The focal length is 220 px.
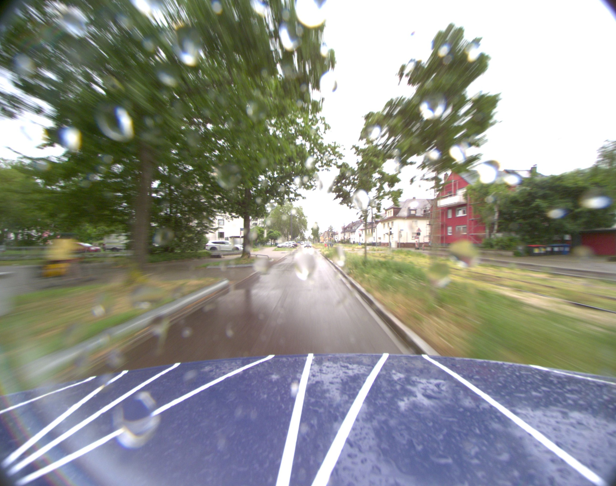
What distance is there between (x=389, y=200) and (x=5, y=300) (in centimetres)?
1187

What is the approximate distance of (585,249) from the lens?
21.1m

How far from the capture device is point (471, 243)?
30.6m

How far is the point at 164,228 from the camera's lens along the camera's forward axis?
48.3 feet

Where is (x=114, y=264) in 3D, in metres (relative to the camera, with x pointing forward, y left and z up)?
(14.50, 12.47, -1.40)

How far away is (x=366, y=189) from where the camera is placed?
33.7 ft

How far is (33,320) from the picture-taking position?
13.7 feet

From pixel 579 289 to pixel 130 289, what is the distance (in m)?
14.0

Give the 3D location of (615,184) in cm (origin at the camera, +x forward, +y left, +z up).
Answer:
(1328, -1876, 358)

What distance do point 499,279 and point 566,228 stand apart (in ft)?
59.6

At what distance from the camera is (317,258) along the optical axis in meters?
21.3

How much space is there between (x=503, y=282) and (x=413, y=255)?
13.7 metres

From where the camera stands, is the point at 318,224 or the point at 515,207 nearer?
the point at 515,207

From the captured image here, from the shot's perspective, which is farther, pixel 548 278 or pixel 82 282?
pixel 548 278

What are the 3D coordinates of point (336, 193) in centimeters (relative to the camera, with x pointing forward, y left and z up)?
(1158, -151, 259)

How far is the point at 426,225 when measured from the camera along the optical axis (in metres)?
49.5

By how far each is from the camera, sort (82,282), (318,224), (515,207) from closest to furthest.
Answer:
(82,282) < (515,207) < (318,224)

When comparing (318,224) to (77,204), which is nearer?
(77,204)

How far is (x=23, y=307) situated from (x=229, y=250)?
2475 cm

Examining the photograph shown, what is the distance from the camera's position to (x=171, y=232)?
15255mm

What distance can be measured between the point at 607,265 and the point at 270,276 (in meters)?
21.5

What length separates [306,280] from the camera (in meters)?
9.75

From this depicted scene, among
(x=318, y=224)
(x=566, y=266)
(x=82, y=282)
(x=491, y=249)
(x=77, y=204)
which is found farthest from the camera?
(x=318, y=224)
